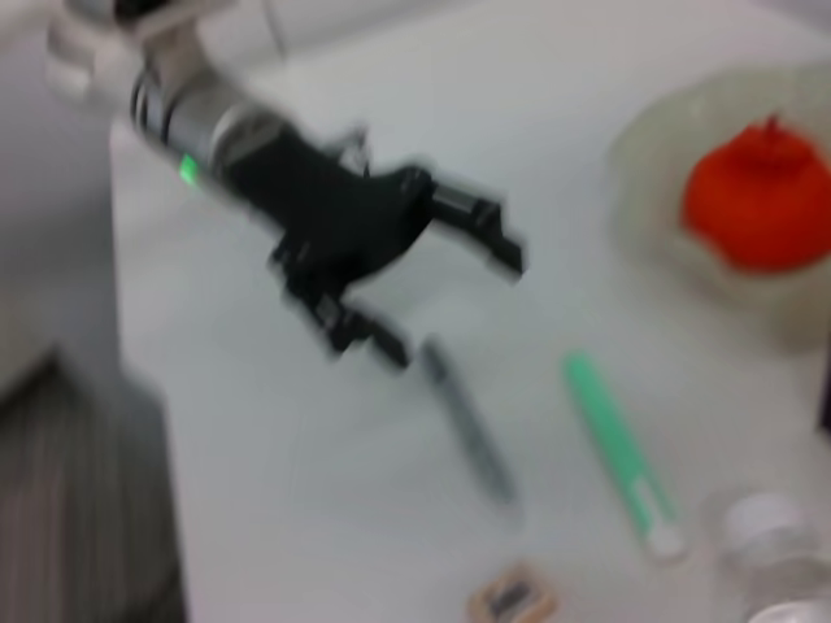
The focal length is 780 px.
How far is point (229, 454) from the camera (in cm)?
44.6
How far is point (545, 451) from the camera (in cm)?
40.0
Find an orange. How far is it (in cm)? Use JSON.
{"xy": [765, 195], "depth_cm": 43.5}
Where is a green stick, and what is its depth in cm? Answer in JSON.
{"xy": [623, 454], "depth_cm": 38.6}
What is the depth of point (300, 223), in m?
0.391
